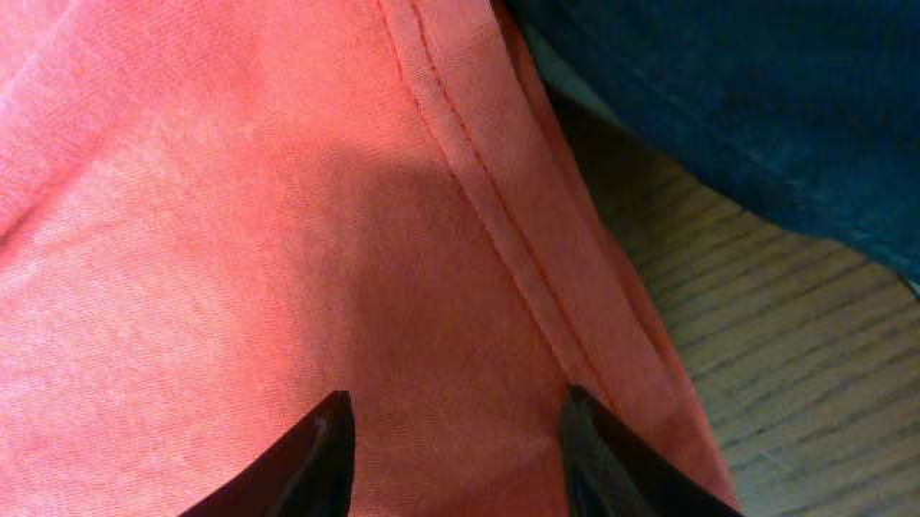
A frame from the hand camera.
In the end effector frame, the vertical misalignment between the approach axis and the red cloth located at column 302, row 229 is 0.034 meters up.
To be in line with the red cloth, the fingertips should slide 0.033 meters left.
Along the camera's viewing axis, the red cloth is 0.102 meters out.
